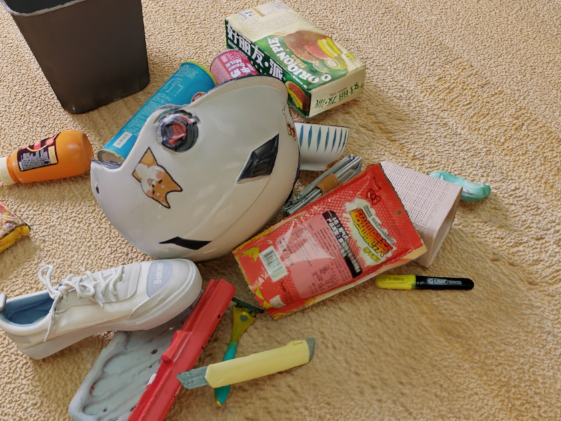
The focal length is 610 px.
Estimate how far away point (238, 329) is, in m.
0.701
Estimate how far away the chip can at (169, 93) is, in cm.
91.6
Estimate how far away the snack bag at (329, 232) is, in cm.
72.9
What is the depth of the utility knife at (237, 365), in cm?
67.6
